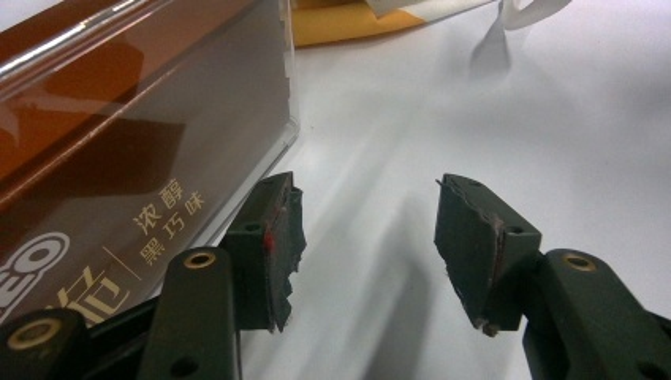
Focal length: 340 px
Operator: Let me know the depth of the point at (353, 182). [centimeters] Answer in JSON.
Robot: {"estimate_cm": 14.1}
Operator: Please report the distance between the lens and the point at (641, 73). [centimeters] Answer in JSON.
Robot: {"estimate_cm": 18.6}
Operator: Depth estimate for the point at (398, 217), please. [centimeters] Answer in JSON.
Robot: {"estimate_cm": 13.2}
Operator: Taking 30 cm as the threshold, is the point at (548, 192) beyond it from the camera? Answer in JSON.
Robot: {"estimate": false}
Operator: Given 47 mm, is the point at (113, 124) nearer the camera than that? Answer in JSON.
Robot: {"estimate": false}
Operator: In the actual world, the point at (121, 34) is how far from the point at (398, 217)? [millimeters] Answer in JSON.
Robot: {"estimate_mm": 101}
